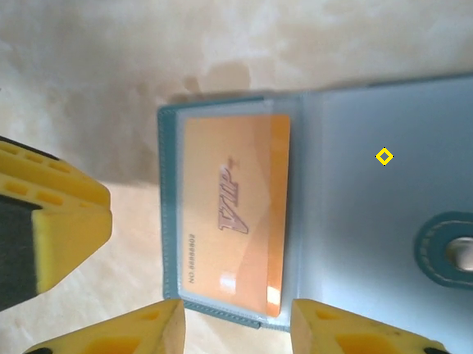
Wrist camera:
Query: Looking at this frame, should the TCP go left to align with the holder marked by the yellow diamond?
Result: nope
